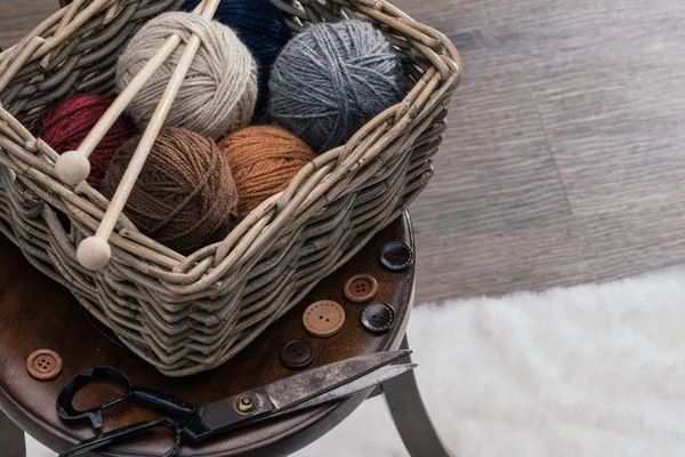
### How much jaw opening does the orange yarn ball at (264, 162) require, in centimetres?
Around 6.4 cm.

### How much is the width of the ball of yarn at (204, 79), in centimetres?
Around 9.3 cm.

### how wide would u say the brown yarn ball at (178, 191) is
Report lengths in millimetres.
Around 85 mm.

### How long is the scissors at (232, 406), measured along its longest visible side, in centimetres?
Around 22.3 cm.

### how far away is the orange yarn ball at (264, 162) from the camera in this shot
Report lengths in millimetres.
Around 945 mm.

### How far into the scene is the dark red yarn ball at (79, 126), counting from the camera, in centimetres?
Around 95.3 cm.

